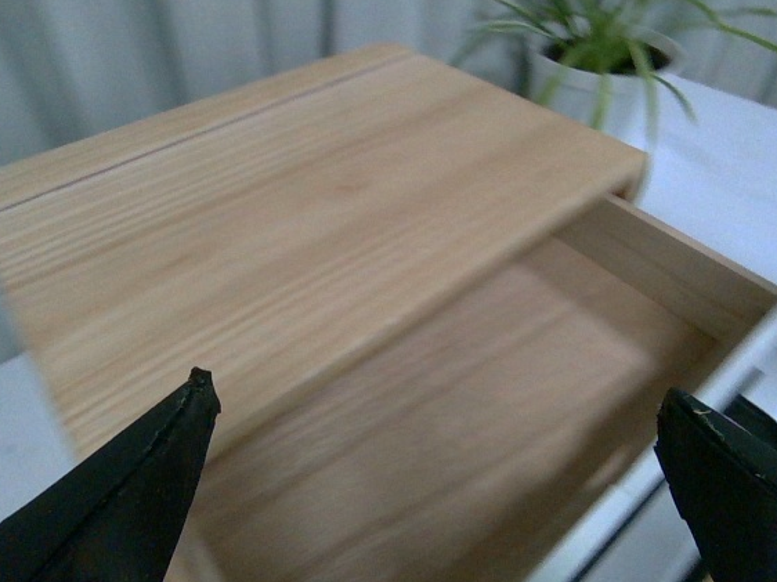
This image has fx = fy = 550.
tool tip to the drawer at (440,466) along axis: 12 centimetres.
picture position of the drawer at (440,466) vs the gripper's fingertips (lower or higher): Lower.
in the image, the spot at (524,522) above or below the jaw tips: Below.
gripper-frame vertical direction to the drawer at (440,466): Down.
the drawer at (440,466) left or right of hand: Right.
